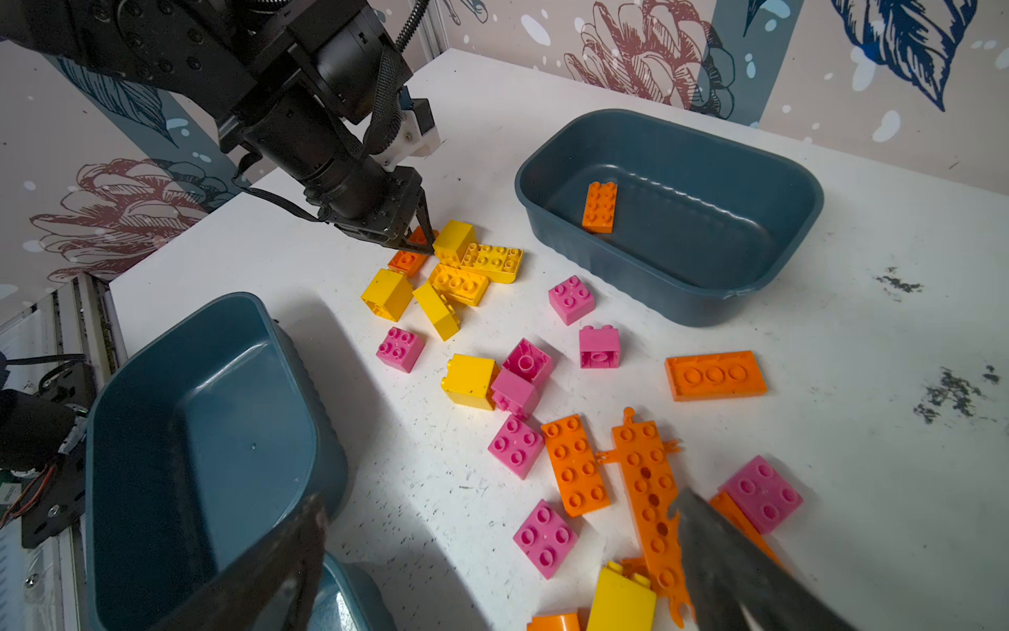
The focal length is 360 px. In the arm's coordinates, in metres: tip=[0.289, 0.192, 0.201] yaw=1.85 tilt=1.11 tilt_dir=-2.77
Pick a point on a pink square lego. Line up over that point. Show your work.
Pink square lego: pixel (544, 537)
Spot straight below the gripper: (550, 554)
Offset right in the picture ≈ -0.003 m
Offset up in the picture ≈ 0.009 m
Picture right, in the arm's axes = (cos(yaw), sin(yaw)) = (cos(1.85), sin(1.85)) = (-0.276, 0.961)
Picture up, in the arm's axes = (-sin(yaw), cos(yaw)) = (-0.961, -0.276)
Move = offset right * picture right + offset up * picture up = -0.003 * (-0.276, 0.961) + 0.009 * (-0.961, -0.276) = (-0.008, -0.005) m
New position = tip + move = (0.289, 0.192) + (-0.008, -0.005) = (0.281, 0.187) m
Distance to move = sqrt((-0.008)^2 + (-0.005)^2) = 0.009 m
Already lined up (within 0.02 m)? 0.009 < 0.02, so yes
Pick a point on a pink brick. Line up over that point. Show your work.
Pink brick: pixel (516, 445)
Spot straight below the gripper: (550, 554)
Offset right in the picture ≈ -0.020 m
Offset up in the picture ≈ 0.066 m
Picture right, in the arm's axes = (cos(yaw), sin(yaw)) = (cos(1.85), sin(1.85)) = (-0.276, 0.961)
Picture up, in the arm's axes = (-sin(yaw), cos(yaw)) = (-0.961, -0.276)
Move = offset right * picture right + offset up * picture up = -0.020 * (-0.276, 0.961) + 0.066 * (-0.961, -0.276) = (-0.058, -0.037) m
New position = tip + move = (0.289, 0.192) + (-0.058, -0.037) = (0.231, 0.155) m
Distance to move = sqrt((-0.058)^2 + (-0.037)^2) = 0.069 m
Already lined up (within 0.02 m)? 0.069 >= 0.02, so no
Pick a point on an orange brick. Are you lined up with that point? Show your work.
Orange brick: pixel (723, 375)
Spot straight below the gripper: (550, 554)
Offset right in the picture ≈ 0.142 m
Offset up in the picture ≈ 0.105 m
Picture right, in the arm's axes = (cos(yaw), sin(yaw)) = (cos(1.85), sin(1.85)) = (-0.276, 0.961)
Picture up, in the arm's axes = (-sin(yaw), cos(yaw)) = (-0.961, -0.276)
Move = offset right * picture right + offset up * picture up = 0.142 * (-0.276, 0.961) + 0.105 * (-0.961, -0.276) = (-0.140, 0.107) m
New position = tip + move = (0.289, 0.192) + (-0.140, 0.107) = (0.149, 0.299) m
Distance to move = sqrt((-0.140)^2 + 0.107^2) = 0.176 m
Lined up (within 0.02 m)? 0.176 >= 0.02, so no
